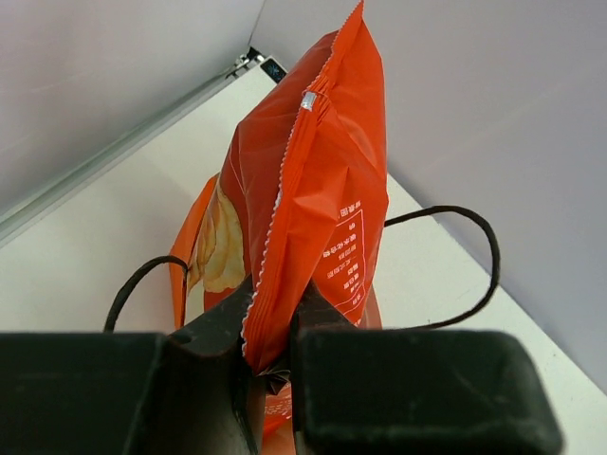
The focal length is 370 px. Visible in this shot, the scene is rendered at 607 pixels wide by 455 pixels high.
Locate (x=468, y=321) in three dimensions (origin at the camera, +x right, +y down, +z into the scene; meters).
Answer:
(0.302, 0.159, 0.650)

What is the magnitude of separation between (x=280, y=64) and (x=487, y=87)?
34.7 centimetres

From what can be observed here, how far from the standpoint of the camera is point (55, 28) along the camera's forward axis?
12.27 inches

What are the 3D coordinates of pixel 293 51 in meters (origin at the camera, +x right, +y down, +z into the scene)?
(-0.005, -0.302, 0.624)

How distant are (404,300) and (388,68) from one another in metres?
0.363

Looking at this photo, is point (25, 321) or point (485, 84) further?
point (485, 84)

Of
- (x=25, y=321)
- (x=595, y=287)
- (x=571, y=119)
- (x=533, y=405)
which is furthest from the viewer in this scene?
(x=595, y=287)

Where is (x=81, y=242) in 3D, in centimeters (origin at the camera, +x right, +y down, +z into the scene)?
(-26.3, 1.3, 45.1)

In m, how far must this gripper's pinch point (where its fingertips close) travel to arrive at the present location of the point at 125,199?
0.407

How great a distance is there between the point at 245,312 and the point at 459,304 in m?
0.645

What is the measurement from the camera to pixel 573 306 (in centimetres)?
64.3

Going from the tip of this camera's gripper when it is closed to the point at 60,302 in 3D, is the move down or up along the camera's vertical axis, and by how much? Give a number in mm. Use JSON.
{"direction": "down", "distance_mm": 66}

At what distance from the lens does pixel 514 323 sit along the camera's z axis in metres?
0.692

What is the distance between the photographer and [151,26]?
405 millimetres

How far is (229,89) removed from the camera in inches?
23.72

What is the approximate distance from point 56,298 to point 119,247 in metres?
0.089

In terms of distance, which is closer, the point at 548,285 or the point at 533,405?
the point at 533,405

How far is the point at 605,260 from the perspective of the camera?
1.799 ft

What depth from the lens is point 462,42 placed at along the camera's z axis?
0.464 metres

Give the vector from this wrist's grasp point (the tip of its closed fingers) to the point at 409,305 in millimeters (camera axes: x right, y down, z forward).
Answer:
(191, 106, 461)

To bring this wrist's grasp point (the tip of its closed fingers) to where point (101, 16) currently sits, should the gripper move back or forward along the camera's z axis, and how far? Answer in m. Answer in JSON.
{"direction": "forward", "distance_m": 0.190}

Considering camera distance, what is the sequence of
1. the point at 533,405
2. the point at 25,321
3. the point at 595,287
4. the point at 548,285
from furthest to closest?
the point at 548,285 → the point at 595,287 → the point at 25,321 → the point at 533,405

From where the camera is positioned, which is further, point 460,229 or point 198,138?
point 460,229

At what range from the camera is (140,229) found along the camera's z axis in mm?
483

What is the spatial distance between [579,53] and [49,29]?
52.4 centimetres

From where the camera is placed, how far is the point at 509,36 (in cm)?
43.0
